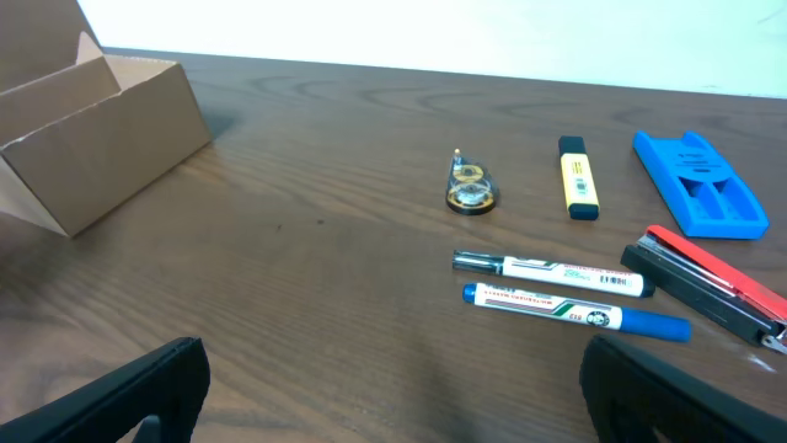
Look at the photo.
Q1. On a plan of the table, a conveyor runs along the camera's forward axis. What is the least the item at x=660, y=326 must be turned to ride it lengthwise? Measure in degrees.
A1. 71

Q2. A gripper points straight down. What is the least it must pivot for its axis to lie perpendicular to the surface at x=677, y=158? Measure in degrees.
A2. 2

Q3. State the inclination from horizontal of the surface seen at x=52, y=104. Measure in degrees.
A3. 90

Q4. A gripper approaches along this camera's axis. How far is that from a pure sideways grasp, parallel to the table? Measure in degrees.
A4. 41

